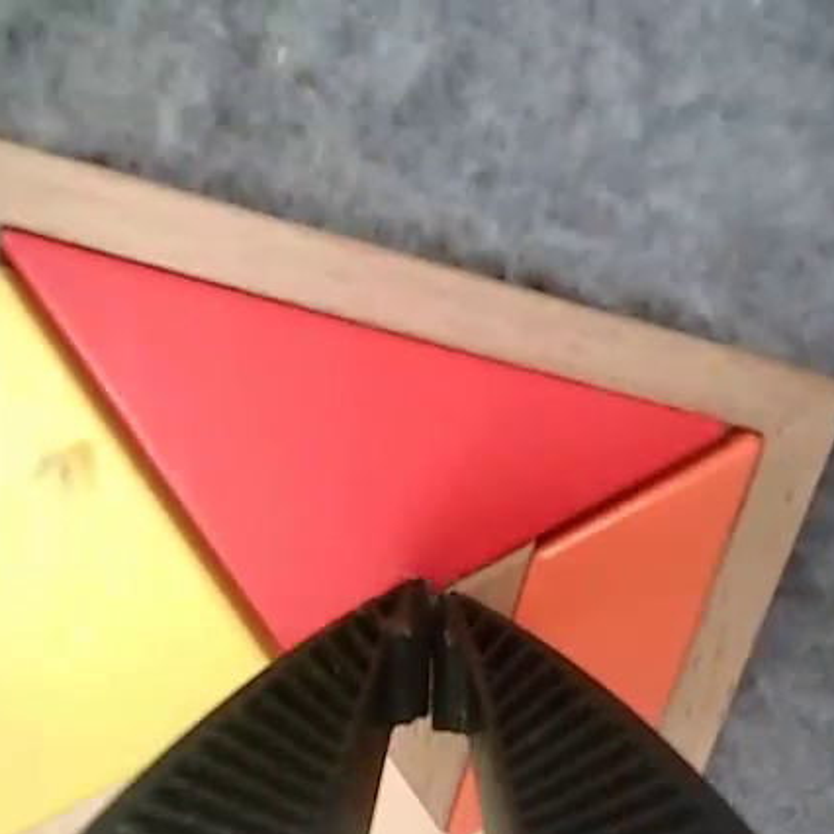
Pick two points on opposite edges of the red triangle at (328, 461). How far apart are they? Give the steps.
Actual size ~ 4.6 cm
Opposite edges: (280, 641), (365, 328)
Apparent size = sqrt((365 - 280)**2 + (641 - 328)**2) = 324 px
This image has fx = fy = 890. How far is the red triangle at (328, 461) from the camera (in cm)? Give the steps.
Distance = focal length * actual size / apparent size = 890 * 4.6 / 324 = 12.6 cm
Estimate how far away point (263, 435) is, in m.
0.119
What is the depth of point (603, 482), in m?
0.121
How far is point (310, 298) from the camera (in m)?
0.114
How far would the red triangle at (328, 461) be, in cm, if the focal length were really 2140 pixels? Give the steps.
Distance = focal length * actual size / apparent size = 2140 * 4.6 / 324 = 30.4 cm
